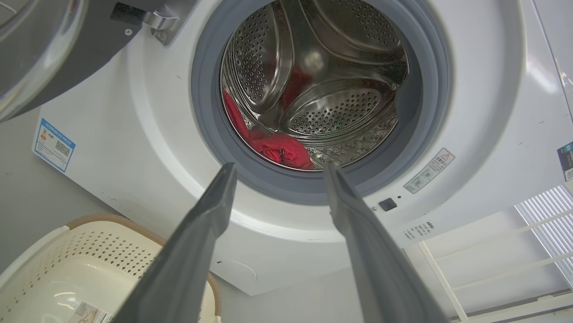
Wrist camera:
please estimate depth for the clothes seen at 282,150
=> 47.2 centimeters
I want to know how far the spot at pixel 319,241 is from the camera.
=> 42.5 centimeters
Which of these is closer to the viewer: the spot at pixel 207,87 or the spot at pixel 190,191?
=> The spot at pixel 207,87
Depth reading at the spot at pixel 460,202?
=> 33.0 centimeters
From the camera, how far is the spot at pixel 316,179?
=> 43.5 centimeters
which is nearer, the spot at pixel 59,207 or the spot at pixel 208,126
=> The spot at pixel 208,126
How much is the distance from the spot at pixel 190,191 to the clothes seen at 282,150?
=> 19.6 centimeters
